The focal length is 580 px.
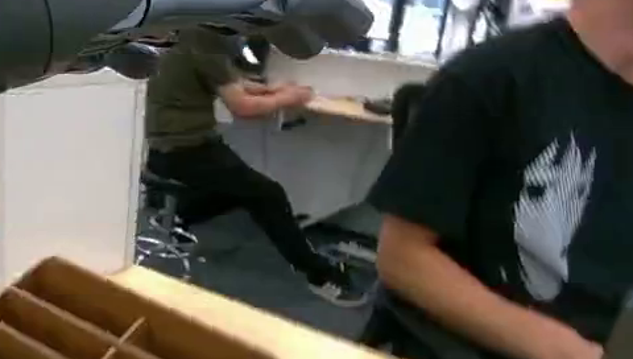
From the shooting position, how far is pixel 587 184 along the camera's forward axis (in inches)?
25.90

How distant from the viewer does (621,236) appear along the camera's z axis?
0.670 metres

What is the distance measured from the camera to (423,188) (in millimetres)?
652

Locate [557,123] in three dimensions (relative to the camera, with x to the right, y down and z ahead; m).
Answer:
(0.248, -0.059, 0.651)

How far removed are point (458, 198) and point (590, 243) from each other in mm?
145

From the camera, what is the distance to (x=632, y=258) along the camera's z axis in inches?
26.60

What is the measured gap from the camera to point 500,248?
66.9cm

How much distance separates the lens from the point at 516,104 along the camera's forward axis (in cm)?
64.9

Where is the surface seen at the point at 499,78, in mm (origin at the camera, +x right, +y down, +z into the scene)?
(191, -108, 653)

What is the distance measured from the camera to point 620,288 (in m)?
0.676

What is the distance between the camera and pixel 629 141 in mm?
675

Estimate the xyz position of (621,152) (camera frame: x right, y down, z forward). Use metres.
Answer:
(0.320, -0.029, 0.670)

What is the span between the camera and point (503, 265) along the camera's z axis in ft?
2.206
